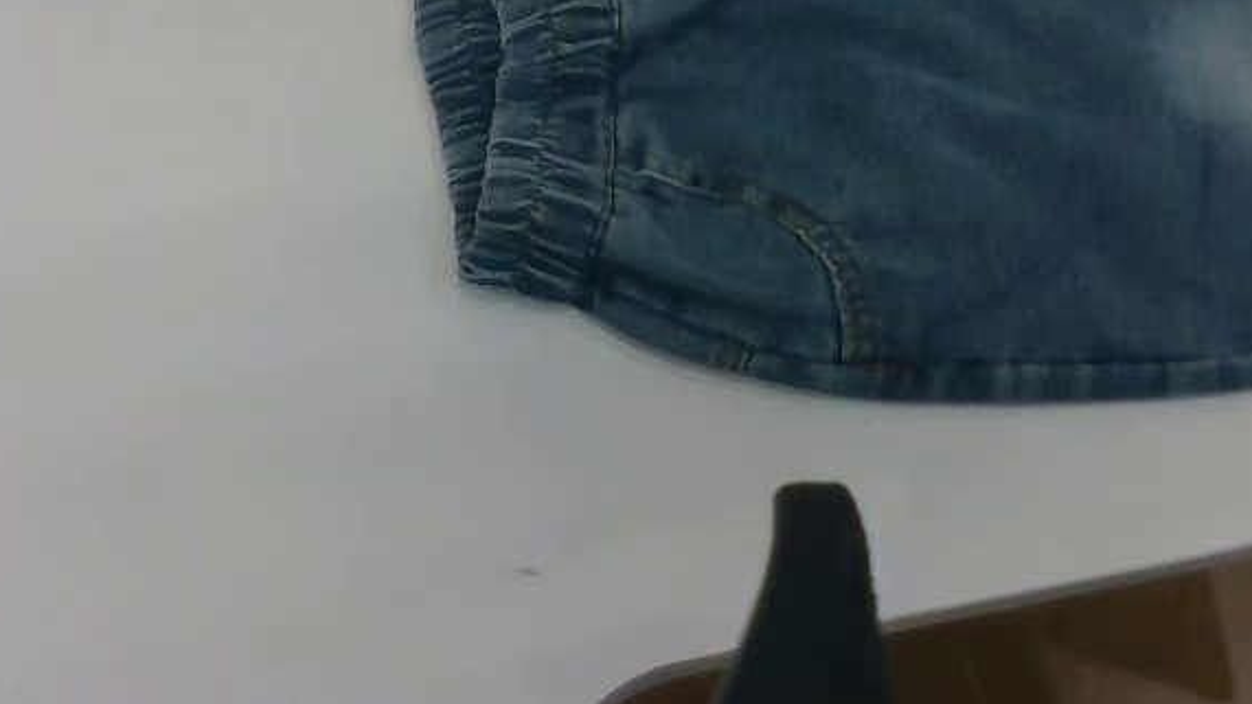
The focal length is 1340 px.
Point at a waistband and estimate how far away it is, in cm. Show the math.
Pixel: (511, 3)
Edge pixels: (418, 47), (614, 6)
Apparent span = √((614 - 418)² + (47 - 6)²) = 200 px
Actual span ≈ 7.5 cm
Distance from the camera = focal length · actual span / apparent span = 1340 · 7.5 / 200 = 50.2 cm
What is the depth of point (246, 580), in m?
0.395
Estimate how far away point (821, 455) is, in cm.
42.0
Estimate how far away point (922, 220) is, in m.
0.447
